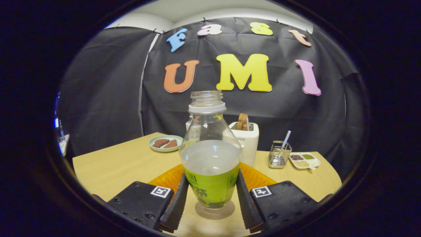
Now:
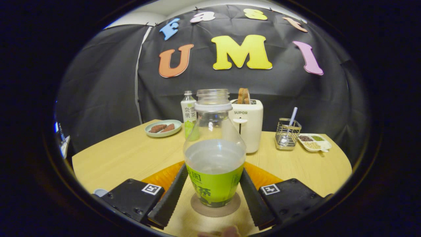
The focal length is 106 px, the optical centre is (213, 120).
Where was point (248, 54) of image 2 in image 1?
[250, 75]
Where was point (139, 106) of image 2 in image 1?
[142, 117]
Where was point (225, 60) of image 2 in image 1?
[228, 81]
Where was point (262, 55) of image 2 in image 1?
[264, 77]
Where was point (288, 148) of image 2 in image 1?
[279, 167]
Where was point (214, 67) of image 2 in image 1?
[217, 87]
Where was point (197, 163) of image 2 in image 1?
moved
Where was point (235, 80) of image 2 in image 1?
[236, 101]
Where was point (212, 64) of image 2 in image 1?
[215, 84]
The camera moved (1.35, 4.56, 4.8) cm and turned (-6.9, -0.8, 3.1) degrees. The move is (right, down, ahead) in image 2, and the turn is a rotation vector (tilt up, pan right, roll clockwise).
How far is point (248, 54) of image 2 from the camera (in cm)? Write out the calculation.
In image 1: (250, 75)
Lens distortion: too large to triangulate
Depth ≈ 44.8 cm
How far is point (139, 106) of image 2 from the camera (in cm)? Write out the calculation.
In image 1: (142, 117)
Lens distortion: too large to triangulate
Depth ≈ 83.4 cm
